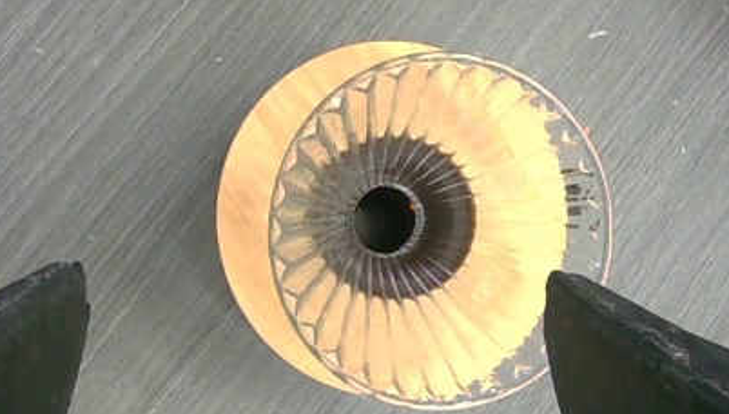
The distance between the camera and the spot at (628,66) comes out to 38.7 cm.
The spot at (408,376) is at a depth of 25.8 cm.
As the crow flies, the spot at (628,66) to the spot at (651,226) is 7.8 cm.
